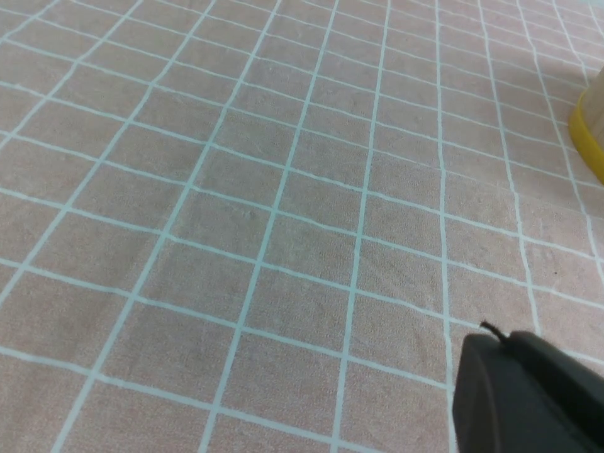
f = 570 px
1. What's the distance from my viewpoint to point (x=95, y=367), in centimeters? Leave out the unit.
20.8
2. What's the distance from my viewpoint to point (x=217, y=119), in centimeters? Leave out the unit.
34.7
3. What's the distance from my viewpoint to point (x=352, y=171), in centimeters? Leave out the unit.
34.7
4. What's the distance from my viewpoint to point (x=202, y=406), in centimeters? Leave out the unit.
20.9
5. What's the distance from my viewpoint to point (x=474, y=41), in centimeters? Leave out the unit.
56.0
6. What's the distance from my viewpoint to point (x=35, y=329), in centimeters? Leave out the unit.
21.3
